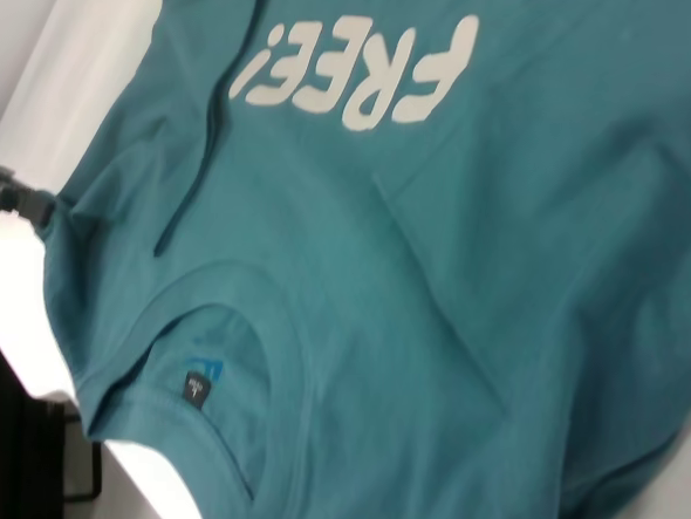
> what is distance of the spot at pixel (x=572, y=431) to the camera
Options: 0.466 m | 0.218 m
0.218 m
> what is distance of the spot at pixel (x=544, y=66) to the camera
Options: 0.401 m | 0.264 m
0.264 m
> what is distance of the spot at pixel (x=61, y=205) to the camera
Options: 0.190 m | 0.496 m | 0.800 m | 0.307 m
0.496 m
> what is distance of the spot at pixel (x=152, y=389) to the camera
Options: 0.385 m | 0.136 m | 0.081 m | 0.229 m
0.385 m
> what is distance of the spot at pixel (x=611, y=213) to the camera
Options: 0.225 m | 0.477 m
0.225 m
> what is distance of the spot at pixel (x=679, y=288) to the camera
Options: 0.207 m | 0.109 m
0.207 m
